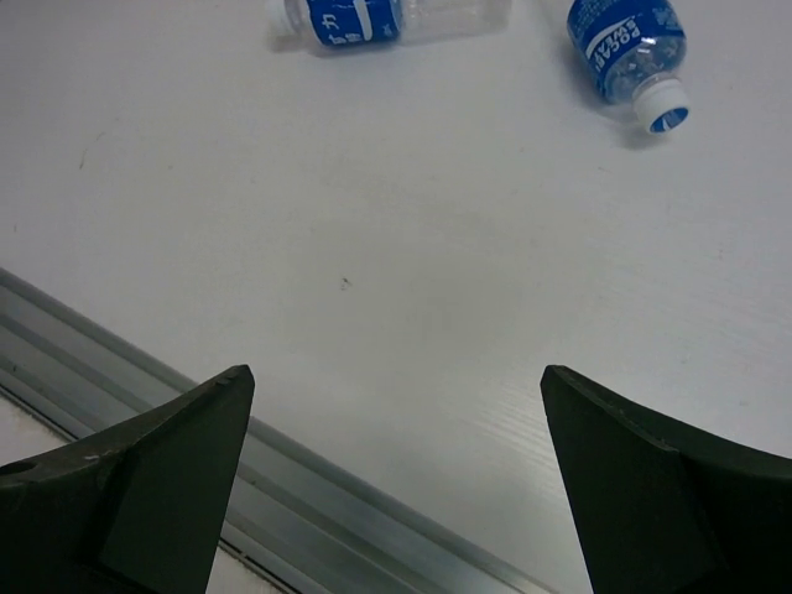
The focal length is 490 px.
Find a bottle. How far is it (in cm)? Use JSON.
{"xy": [331, 24], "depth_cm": 40.6}
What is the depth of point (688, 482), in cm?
7.3
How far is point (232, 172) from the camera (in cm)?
41.8
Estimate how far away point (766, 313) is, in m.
0.303
